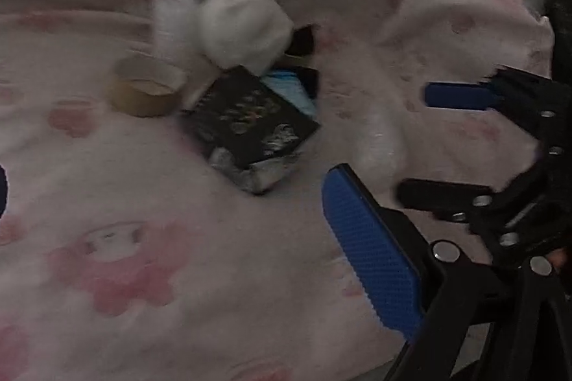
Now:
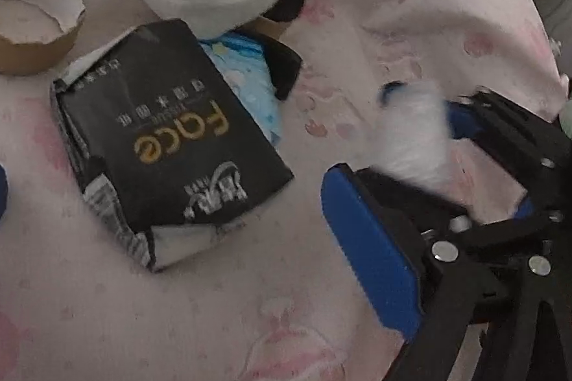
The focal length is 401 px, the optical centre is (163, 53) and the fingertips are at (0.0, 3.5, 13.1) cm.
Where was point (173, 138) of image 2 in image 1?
[251, 119]
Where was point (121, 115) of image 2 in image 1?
[221, 116]
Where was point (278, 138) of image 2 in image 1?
[313, 116]
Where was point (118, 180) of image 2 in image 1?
[228, 145]
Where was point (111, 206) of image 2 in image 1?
[228, 161]
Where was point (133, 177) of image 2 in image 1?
[235, 142]
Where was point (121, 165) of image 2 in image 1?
[228, 138]
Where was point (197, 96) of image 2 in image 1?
[258, 98]
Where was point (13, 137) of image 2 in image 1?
[167, 143]
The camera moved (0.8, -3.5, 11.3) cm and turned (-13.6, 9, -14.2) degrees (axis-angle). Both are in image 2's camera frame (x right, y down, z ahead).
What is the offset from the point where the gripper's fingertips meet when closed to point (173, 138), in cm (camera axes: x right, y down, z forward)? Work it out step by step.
Same point in image 1: (251, 119)
Lens distortion: small
Corrected for the turn = (251, 119) rotated by (13.6, -9, 14.2) degrees = (180, 35)
Disparity in y = 35 - 138 = -103 px
Pixels from centre = 35 - 53 = -18 px
Depth = (focal length * move down - pixels from centre * move ahead) / disparity = (401 * (-3.5) - (-18) * 11.3) / (-103) = (-1403.5 - (-203.4)) / (-103) = -1200.1 / (-103) = 11.7 cm
Right of the camera = (x - centre x) * depth / focal length = (173 - 163) * 11.7 / 401 = 0.3 cm
Down from the camera = (y - centre y) * depth / focal length = (138 - 53) * 11.7 / 401 = 2.5 cm
From the fingertips = (right, down, depth) - fingertips = (0.3, 2.5, 11.7) - (0.0, 3.5, 13.1) = (0.3, -1.0, -1.4) cm
Is that point where the fingertips would close? maybe
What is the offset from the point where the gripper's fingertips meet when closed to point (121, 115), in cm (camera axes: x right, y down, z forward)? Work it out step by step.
Same point in image 1: (221, 116)
Lens distortion: small
Corrected for the turn = (221, 116) rotated by (13.6, -9, 14.2) degrees = (152, 25)
Disparity in y = 25 - 115 = -90 px
Pixels from centre = 25 - 53 = -28 px
Depth = (focal length * move down - pixels from centre * move ahead) / disparity = (401 * (-3.5) - (-28) * 11.3) / (-90) = (-1403.5 - (-316.4)) / (-90) = -1087.1 / (-90) = 12.1 cm
Right of the camera = (x - centre x) * depth / focal length = (121 - 163) * 12.1 / 401 = -1.3 cm
Down from the camera = (y - centre y) * depth / focal length = (115 - 53) * 12.1 / 401 = 1.9 cm
From the fingertips = (right, down, depth) - fingertips = (-1.3, 1.9, 12.1) - (0.0, 3.5, 13.1) = (-1.3, -1.6, -1.0) cm
Is that point where the fingertips would close? no
